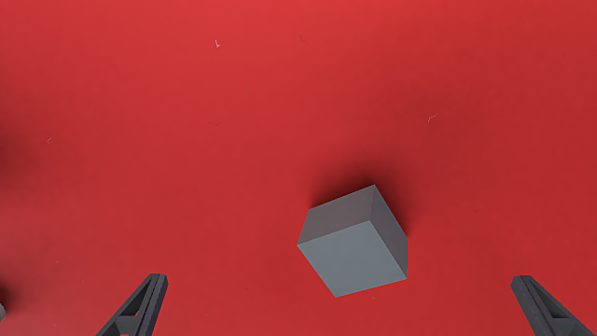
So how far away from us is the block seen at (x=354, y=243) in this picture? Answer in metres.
roughly 0.19m

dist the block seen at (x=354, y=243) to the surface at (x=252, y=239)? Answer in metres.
roughly 0.08m

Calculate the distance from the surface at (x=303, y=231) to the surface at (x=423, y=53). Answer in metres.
roughly 0.10m

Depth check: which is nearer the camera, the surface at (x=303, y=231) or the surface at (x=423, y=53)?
the surface at (x=423, y=53)

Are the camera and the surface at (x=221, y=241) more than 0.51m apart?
no

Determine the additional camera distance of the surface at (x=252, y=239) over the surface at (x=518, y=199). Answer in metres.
roughly 0.05m

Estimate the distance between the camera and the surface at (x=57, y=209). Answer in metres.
roughly 0.27m

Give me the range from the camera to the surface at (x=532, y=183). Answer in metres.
roughly 0.19m

